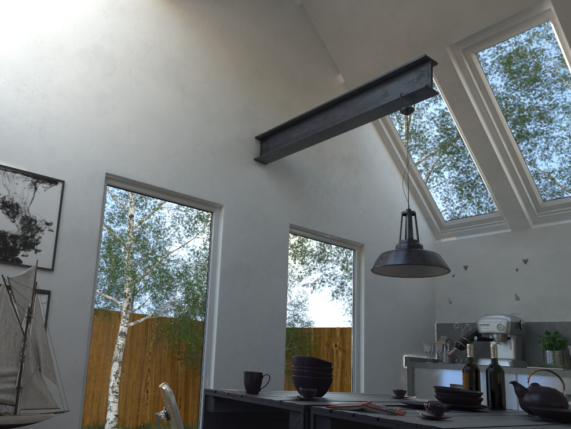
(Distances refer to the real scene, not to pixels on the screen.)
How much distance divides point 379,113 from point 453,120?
76.8 inches

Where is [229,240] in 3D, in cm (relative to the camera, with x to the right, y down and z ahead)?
(-44, 20, 391)

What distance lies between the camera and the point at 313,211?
4.61 m

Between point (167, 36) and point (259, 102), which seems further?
point (259, 102)

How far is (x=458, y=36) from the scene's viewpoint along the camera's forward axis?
177 inches

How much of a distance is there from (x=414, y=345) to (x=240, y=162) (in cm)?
266

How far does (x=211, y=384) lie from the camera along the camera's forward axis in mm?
3572

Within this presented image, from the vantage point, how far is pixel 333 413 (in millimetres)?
1996

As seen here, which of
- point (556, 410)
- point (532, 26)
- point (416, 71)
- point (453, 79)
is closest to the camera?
point (556, 410)

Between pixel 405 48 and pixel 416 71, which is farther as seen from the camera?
pixel 405 48

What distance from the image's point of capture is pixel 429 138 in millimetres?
5358

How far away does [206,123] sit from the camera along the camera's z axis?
397 cm

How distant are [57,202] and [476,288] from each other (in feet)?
13.6

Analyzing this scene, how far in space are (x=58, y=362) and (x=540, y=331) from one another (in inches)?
163

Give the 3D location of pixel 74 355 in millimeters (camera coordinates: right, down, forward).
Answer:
(-1299, 858, 2920)

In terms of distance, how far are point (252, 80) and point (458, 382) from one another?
10.5 feet

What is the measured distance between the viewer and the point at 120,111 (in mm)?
3473

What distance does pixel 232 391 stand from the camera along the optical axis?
261 cm

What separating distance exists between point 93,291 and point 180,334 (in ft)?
2.43

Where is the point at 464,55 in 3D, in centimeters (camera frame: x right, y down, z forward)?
(152, -134, 469)

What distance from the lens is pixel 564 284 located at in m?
4.80

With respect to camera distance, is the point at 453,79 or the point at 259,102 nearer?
the point at 259,102

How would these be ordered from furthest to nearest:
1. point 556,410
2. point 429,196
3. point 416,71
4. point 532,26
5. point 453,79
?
point 429,196, point 453,79, point 532,26, point 416,71, point 556,410
